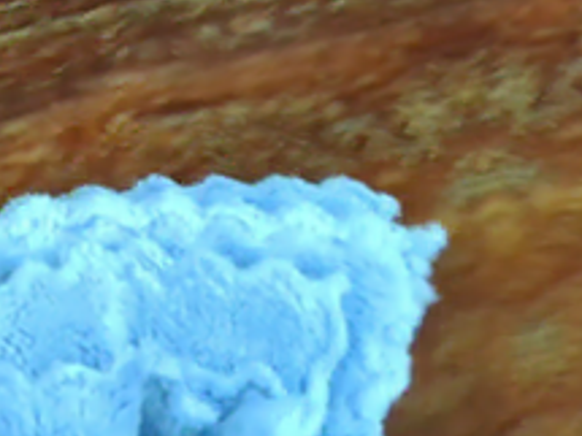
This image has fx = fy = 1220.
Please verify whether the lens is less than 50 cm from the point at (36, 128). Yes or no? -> Yes
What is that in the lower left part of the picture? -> It looks like a light blue, fluffy cloth with wavy edges.
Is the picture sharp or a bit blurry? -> It's a bit blurry, with fine details looking soft and smeared.
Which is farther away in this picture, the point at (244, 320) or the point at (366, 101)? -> That's the point at (366, 101).
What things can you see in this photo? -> A light blue cloth, a brown mottled surface
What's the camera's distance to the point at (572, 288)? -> Estimated at 30.0 cm.
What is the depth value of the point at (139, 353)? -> I'd estimate 18.5 cm.
